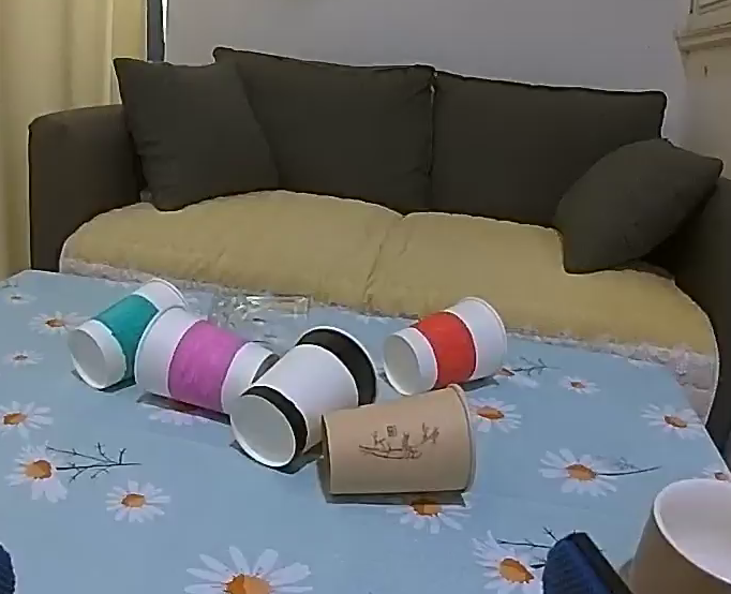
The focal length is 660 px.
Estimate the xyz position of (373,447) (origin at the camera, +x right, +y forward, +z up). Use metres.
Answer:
(0.006, 0.382, -0.088)

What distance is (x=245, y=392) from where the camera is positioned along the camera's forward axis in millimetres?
416

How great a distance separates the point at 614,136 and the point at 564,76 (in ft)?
0.929

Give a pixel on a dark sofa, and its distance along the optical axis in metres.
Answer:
(389, 166), 1.494 metres

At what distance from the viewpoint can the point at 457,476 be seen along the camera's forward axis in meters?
0.389

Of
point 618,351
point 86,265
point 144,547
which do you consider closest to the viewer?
point 144,547

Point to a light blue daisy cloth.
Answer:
(175,509)

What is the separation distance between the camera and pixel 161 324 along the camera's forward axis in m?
0.473

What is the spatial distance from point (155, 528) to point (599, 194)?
3.453ft

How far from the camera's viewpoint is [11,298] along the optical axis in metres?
0.681

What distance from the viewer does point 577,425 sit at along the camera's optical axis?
52.7 centimetres

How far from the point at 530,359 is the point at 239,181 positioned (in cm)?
88.6

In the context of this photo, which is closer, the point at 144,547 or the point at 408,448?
the point at 144,547

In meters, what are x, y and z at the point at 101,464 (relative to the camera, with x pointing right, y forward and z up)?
(-0.174, 0.400, -0.110)

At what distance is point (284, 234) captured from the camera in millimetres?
1157

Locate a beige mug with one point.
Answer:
(727, 574)

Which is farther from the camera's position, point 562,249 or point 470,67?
point 470,67

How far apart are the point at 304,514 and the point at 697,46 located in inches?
59.38

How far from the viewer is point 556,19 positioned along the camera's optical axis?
1506 millimetres

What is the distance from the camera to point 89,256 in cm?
109.4
